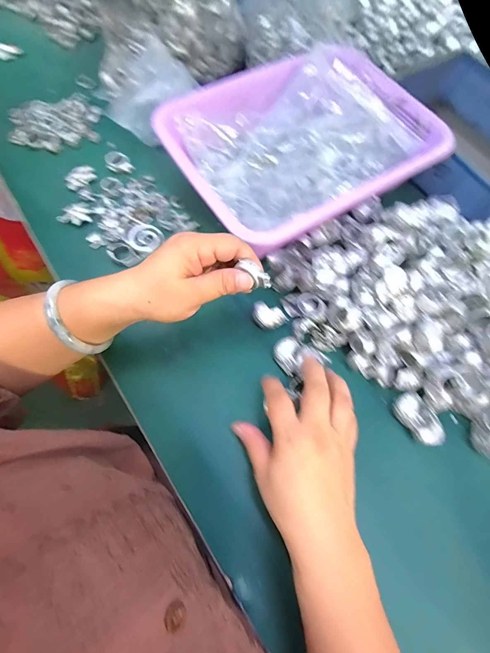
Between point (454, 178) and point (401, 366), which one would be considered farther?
point (454, 178)

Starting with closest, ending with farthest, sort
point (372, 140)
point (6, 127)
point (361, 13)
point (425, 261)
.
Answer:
point (425, 261) < point (372, 140) < point (6, 127) < point (361, 13)

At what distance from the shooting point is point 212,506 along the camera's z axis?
0.301 meters

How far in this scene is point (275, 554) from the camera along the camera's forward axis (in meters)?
0.265

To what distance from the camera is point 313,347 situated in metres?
0.323

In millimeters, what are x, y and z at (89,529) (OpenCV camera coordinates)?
(-86, 113, 169)

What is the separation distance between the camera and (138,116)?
391 millimetres

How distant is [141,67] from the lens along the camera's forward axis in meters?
0.419

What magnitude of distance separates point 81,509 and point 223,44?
1.820 feet

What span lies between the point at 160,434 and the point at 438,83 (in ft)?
1.980

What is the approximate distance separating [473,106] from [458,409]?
442mm

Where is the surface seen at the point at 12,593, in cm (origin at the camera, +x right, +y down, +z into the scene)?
(-10.1, 11.7, 13.3)

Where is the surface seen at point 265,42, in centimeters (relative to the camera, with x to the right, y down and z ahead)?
(2.8, -39.8, 42.5)

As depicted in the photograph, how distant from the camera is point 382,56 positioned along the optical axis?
20.44 inches

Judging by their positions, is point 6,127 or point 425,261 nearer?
point 425,261

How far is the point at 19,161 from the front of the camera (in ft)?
1.332

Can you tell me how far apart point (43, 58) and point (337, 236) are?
598 millimetres

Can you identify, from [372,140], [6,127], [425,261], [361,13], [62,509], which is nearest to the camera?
[62,509]

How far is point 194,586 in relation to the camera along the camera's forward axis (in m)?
0.181

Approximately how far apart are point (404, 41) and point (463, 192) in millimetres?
331

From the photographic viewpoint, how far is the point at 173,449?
322 millimetres

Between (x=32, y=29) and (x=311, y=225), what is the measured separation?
618 mm
